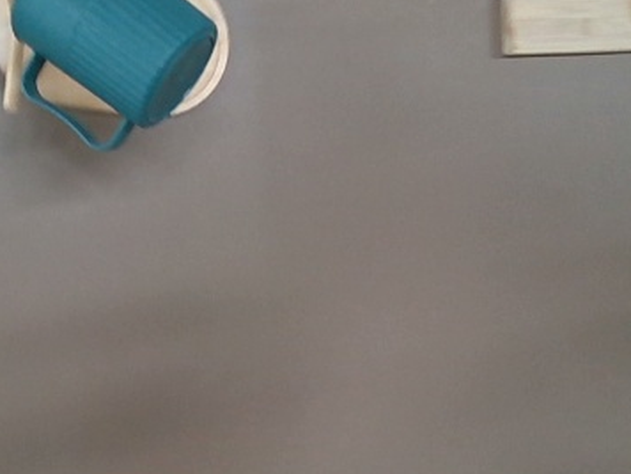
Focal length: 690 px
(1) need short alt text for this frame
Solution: A teal ribbed mug lies on its side on a pale wooden item at the top left of a mostly empty grey surface.
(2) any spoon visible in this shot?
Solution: No, no spoon in view.
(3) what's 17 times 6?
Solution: 102
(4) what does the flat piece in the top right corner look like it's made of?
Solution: It looks like it's made of light-coloured wood or bamboo.
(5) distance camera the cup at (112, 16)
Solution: 14.8 inches
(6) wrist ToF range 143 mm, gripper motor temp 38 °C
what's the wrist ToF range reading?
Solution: 143 mm
